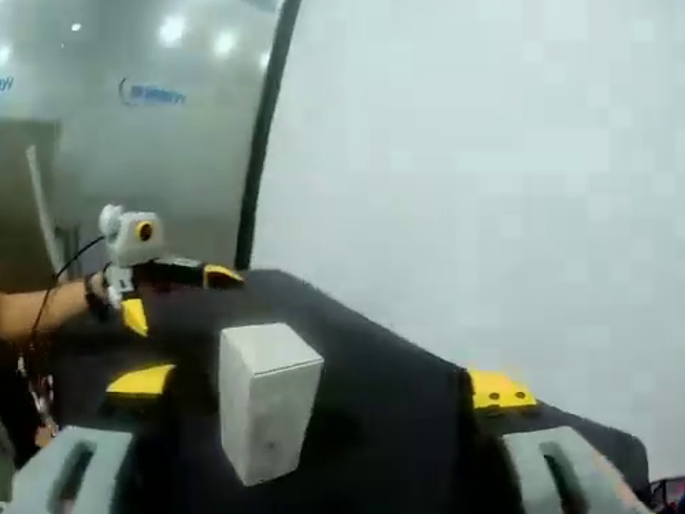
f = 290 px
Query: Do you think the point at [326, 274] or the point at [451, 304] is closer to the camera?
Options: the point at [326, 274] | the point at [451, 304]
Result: the point at [451, 304]
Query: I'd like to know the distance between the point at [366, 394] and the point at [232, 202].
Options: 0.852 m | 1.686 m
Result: 0.852 m
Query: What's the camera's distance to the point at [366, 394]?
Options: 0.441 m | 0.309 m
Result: 0.441 m
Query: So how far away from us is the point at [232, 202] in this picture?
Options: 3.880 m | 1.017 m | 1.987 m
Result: 1.017 m
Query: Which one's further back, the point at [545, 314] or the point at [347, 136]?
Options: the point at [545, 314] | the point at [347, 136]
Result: the point at [347, 136]
